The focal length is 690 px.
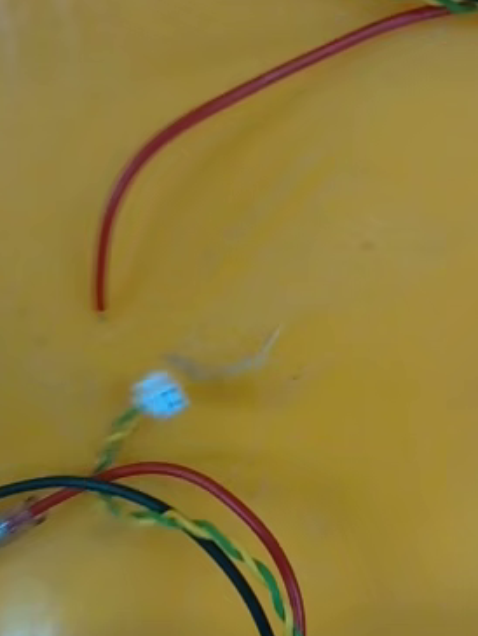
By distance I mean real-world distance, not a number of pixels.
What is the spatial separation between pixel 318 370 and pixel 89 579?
0.193ft

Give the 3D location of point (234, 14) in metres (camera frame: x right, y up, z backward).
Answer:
(0.000, 0.045, -0.108)

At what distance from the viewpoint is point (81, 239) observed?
11.5 cm

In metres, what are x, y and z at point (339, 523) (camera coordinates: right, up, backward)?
(0.018, -0.038, -0.124)

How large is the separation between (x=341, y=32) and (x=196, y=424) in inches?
2.66

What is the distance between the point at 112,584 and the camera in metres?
0.13

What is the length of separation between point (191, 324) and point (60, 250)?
2.4cm

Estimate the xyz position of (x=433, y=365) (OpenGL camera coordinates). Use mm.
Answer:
(34, -8, -117)

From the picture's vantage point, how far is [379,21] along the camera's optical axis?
0.11 meters

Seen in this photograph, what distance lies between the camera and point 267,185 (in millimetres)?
113

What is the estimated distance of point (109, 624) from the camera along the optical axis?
5.11 inches

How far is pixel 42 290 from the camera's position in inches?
4.62

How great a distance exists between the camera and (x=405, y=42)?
10.8cm

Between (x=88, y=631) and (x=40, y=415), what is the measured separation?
1.75 inches

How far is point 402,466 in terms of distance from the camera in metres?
0.12

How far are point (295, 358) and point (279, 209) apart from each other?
0.082 ft

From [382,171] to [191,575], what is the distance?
0.08m

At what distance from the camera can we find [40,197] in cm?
11.4
